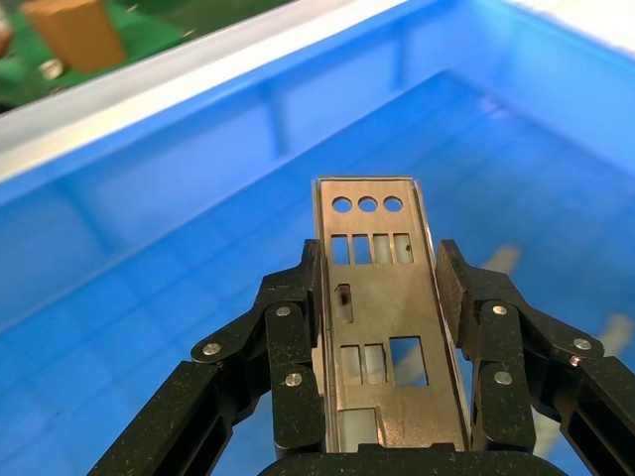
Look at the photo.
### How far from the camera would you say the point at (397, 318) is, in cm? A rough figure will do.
15 centimetres or so.

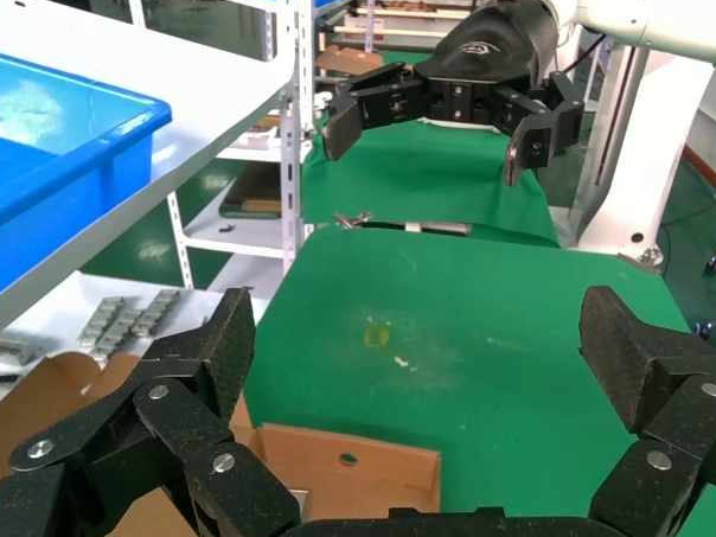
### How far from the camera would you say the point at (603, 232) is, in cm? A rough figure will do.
194 centimetres or so.

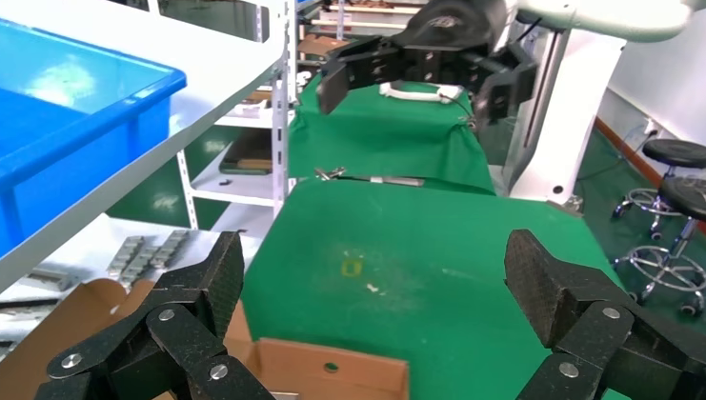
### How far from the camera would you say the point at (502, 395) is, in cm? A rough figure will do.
50 centimetres or so.

